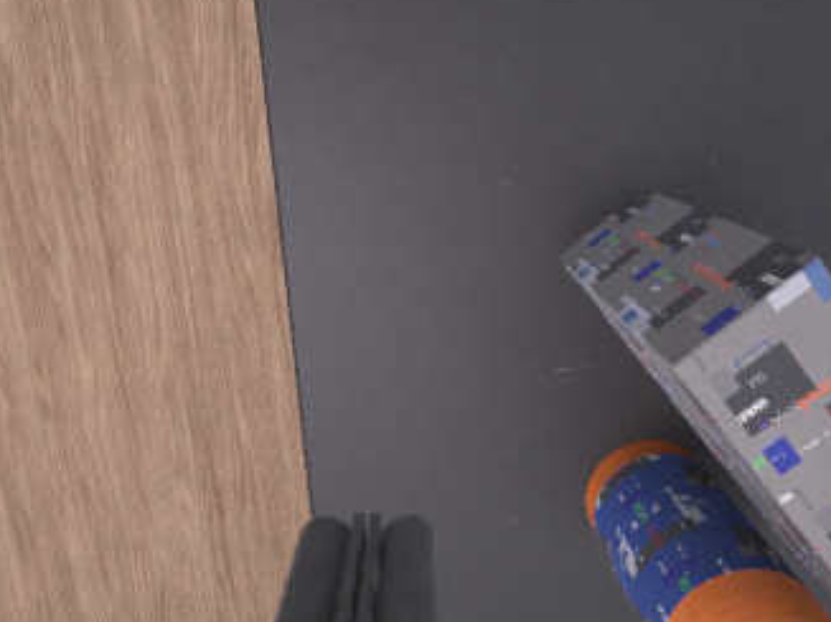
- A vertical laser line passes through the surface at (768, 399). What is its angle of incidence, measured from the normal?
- 0°
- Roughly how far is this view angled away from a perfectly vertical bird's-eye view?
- 17°
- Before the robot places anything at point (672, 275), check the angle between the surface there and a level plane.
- 90°
